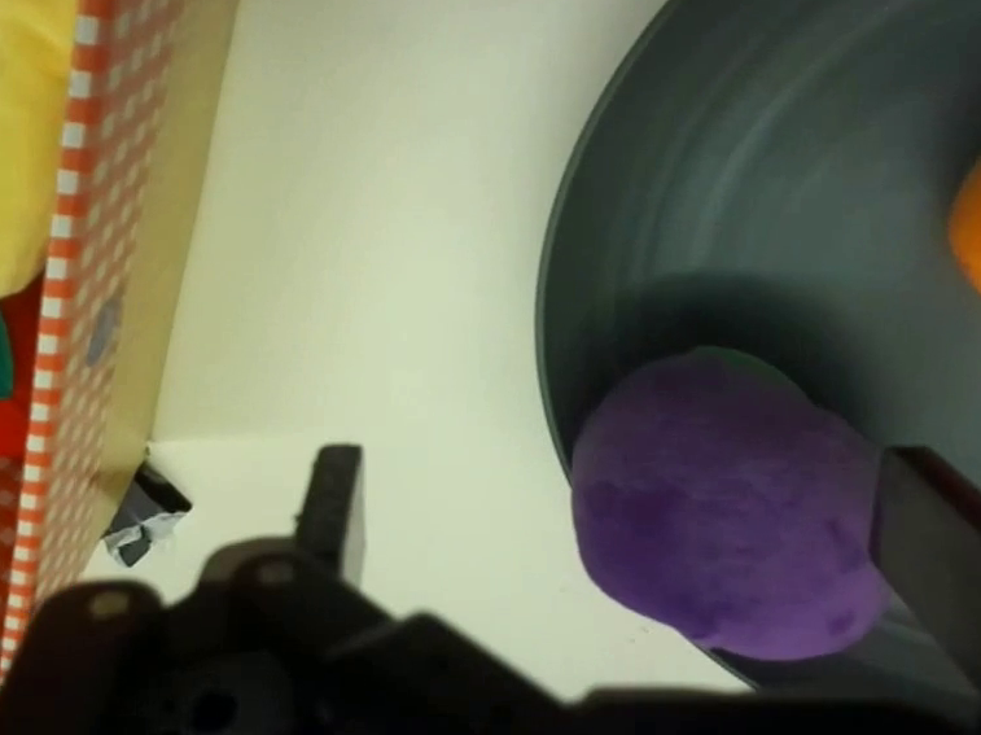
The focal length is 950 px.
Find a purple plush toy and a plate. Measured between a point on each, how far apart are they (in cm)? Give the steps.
Purple plush toy: pixel (723, 475), depth ≈ 21.5 cm
Plate: pixel (897, 14), depth ≈ 20.4 cm
Difference in the image plane ≈ 10.6 cm
Depth difference = 21.5 − 20.4 = 1.1 cm
Total distance = √(difference in the image plane² + depth difference²) = √(10.6² + 1.1²) = 10.7 cm
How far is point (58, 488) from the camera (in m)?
0.253
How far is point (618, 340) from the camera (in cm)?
25.4
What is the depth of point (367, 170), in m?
0.278
